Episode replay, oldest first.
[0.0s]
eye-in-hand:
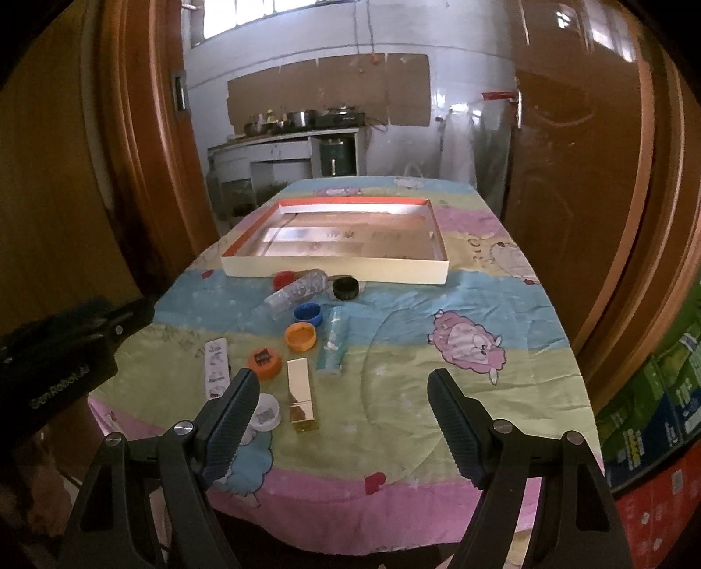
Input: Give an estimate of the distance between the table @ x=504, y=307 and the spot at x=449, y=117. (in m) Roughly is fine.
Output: 1.46 metres
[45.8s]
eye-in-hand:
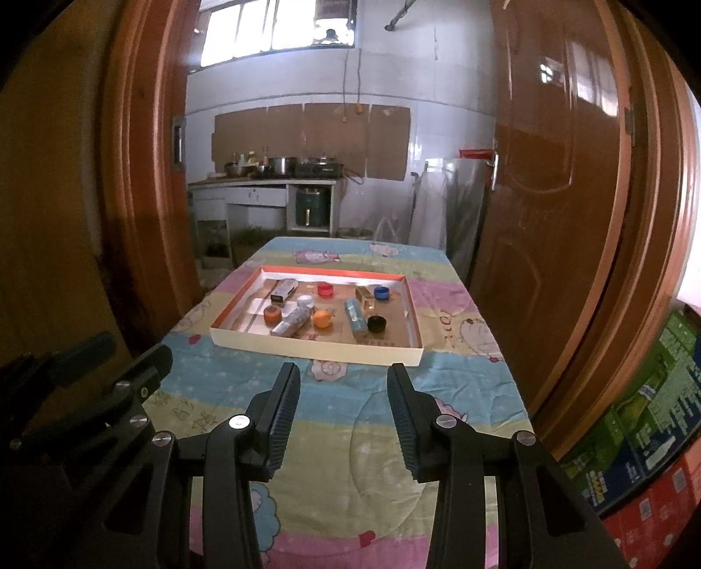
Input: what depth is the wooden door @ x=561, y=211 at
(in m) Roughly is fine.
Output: 0.52 metres
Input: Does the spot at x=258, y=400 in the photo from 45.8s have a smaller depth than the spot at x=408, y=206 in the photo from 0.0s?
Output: Yep
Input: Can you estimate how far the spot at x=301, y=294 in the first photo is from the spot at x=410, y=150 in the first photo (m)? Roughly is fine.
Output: 2.14 metres
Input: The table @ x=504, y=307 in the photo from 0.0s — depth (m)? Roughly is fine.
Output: 0.28 metres
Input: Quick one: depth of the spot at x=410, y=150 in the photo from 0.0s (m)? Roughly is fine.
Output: 1.96 metres
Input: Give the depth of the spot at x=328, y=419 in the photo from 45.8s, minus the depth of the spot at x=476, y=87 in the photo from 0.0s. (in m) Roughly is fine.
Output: -1.21 metres
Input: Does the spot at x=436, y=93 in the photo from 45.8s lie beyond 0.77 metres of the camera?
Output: Yep
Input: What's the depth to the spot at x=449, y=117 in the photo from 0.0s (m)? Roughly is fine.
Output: 1.20 metres
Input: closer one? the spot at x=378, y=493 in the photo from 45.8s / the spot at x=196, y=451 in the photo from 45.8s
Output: The spot at x=196, y=451 in the photo from 45.8s
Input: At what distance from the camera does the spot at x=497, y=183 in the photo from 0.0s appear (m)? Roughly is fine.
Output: 1.32 metres
